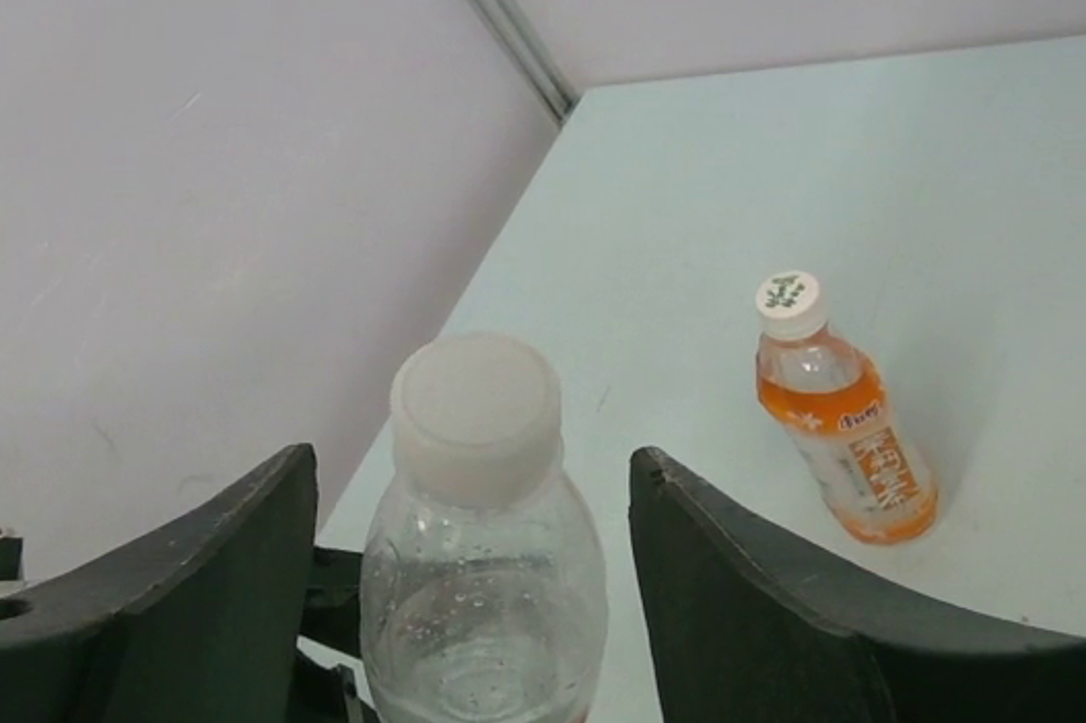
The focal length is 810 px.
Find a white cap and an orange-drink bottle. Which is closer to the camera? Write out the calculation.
White cap: pixel (790, 301), depth ≈ 36.3 cm
Orange-drink bottle: pixel (847, 443), depth ≈ 40.0 cm
Depths: 36.3 < 40.0
Closer to the camera: white cap
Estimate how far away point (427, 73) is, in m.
0.867
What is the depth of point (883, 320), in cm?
57.7
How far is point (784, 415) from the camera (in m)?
0.404
